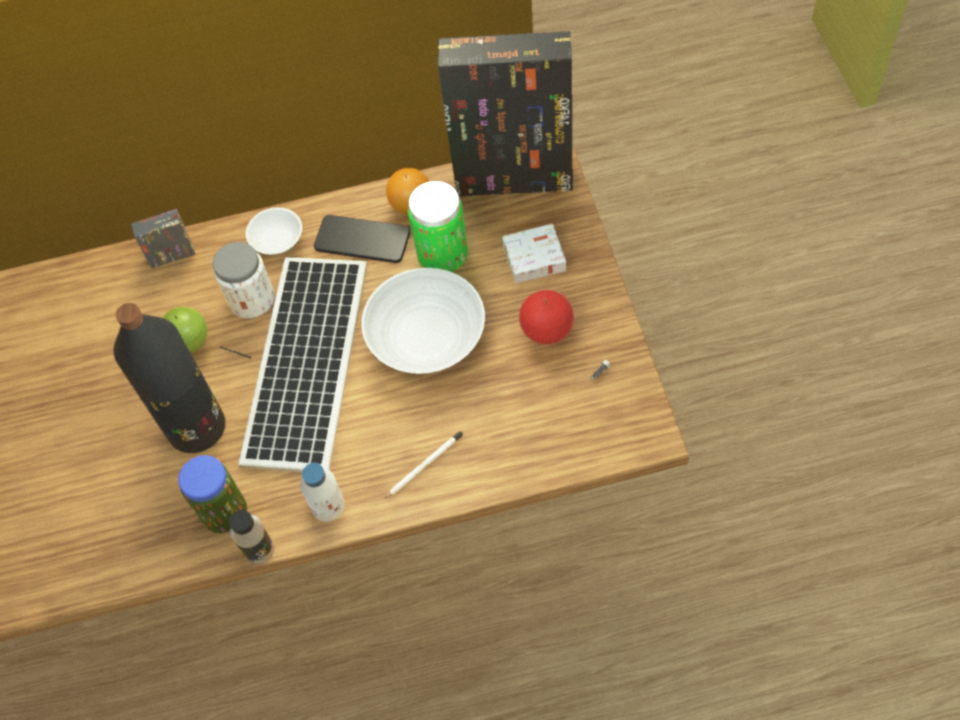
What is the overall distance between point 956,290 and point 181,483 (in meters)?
1.871

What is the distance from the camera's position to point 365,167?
2.344 meters

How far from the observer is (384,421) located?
174.8cm

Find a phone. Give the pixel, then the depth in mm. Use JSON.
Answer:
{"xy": [362, 238], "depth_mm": 1904}

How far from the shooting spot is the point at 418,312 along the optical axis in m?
1.832

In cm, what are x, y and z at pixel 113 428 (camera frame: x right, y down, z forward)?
(-53.8, 10.1, 177.4)

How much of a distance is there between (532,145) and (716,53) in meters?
1.460

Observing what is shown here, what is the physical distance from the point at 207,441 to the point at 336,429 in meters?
0.184

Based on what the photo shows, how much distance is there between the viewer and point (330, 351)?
179.7cm

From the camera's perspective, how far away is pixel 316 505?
1.628 meters

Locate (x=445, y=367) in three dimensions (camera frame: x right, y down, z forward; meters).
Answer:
(-0.049, 0.011, 1.730)

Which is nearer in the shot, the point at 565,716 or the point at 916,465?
the point at 565,716

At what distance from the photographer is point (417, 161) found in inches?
93.16

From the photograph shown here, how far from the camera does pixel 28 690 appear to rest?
2.401 m

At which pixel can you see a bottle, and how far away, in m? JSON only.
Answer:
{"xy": [321, 492], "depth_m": 1.606}

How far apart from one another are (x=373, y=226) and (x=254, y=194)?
1.662ft

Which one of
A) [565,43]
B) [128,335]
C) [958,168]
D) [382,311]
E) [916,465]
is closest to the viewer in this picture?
[128,335]

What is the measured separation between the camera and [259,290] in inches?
71.03

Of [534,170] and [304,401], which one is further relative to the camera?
[534,170]
